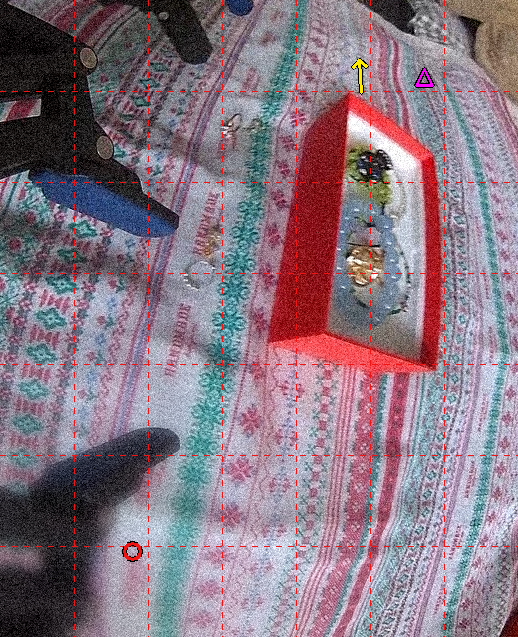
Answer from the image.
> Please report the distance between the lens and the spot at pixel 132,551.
~14.5 cm
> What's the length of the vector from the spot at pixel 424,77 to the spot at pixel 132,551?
~63.3 cm
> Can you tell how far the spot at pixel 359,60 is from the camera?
~28.2 cm
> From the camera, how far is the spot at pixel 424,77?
~36.9 cm
